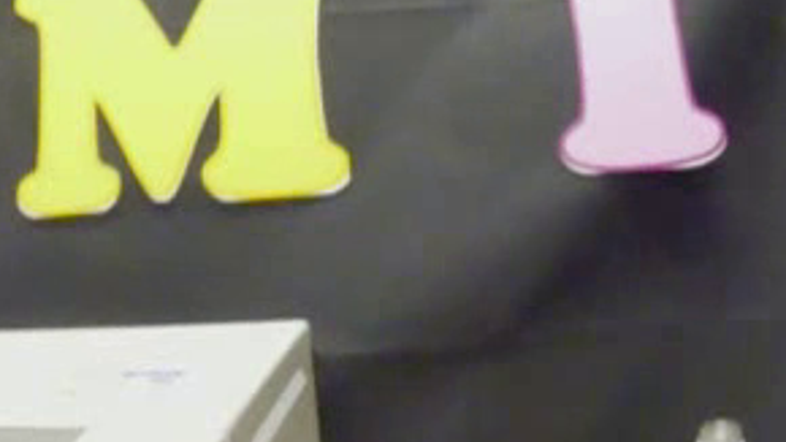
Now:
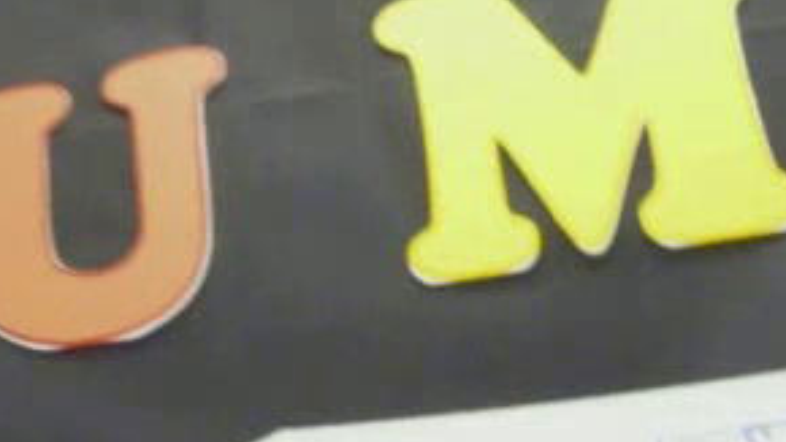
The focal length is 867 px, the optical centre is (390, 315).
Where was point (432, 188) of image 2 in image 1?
[41, 138]
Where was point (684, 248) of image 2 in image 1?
[237, 203]
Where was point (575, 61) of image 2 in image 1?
[171, 35]
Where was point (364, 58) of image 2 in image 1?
[6, 24]
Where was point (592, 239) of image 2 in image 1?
[160, 190]
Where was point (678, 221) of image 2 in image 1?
[234, 179]
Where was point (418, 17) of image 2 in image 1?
out of view
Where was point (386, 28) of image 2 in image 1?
out of view
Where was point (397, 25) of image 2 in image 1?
out of view
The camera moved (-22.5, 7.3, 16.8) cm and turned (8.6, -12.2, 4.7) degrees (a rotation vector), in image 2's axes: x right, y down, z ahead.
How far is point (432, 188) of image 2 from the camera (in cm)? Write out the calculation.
In image 1: (41, 138)
Lens distortion: too large to triangulate
Estimated depth ≈ 74.1 cm
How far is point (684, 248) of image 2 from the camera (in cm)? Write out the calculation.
In image 1: (237, 203)
Lens distortion: too large to triangulate
Estimated depth ≈ 70.3 cm
